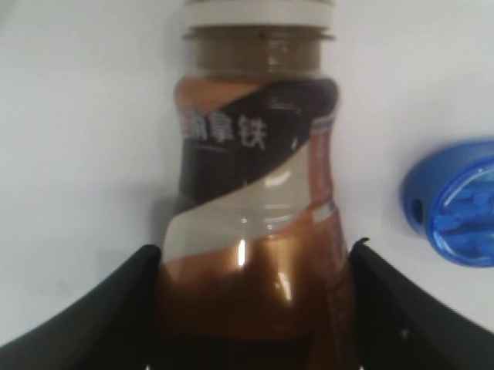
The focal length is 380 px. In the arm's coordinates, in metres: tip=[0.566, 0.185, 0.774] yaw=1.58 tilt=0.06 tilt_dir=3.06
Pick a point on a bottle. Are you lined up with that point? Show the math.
Bottle: at (256, 288)
Where the gripper would land: (253, 252)
Offset right in the image ≈ -0.001 m
Offset up in the image ≈ 0.021 m (measured in the arm's xy plane; from this camera angle, the point appears below the landing spot)
Image right, in the arm's axes = (cos(yaw), sin(yaw)) = (cos(1.58), sin(1.58)) = (-0.009, 1.000)
Image up, in the arm's axes = (-sin(yaw), cos(yaw)) = (-1.000, -0.009)
Move = offset right × image right + offset up × image up = -0.001 × (-0.009, 1.000) + 0.021 × (-1.000, -0.009) = (-0.021, -0.001) m
Target = tip + move = (0.566, 0.185) + (-0.021, -0.001) = (0.545, 0.184) m
Distance to move = √((-0.021)² + (-0.001)²) = 0.021 m
Lined up (within 0.02 m)? 0.021 ≥ 0.02, so no
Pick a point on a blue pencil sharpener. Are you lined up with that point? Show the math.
Blue pencil sharpener: at (448, 189)
Where the gripper would land: (253, 252)
Offset right in the image ≈ 0.054 m
Offset up in the image ≈ 0.030 m
Image right, in the arm's axes = (cos(yaw), sin(yaw)) = (cos(1.58), sin(1.58)) = (-0.009, 1.000)
Image up, in the arm's axes = (-sin(yaw), cos(yaw)) = (-1.000, -0.009)
Move = offset right × image right + offset up × image up = 0.054 × (-0.009, 1.000) + 0.030 × (-1.000, -0.009) = (-0.030, 0.054) m
Target = tip + move = (0.566, 0.185) + (-0.030, 0.054) = (0.536, 0.239) m
Distance to move = √((-0.030)² + 0.054²) = 0.062 m
Lined up (within 0.02 m)? 0.062 ≥ 0.02, so no
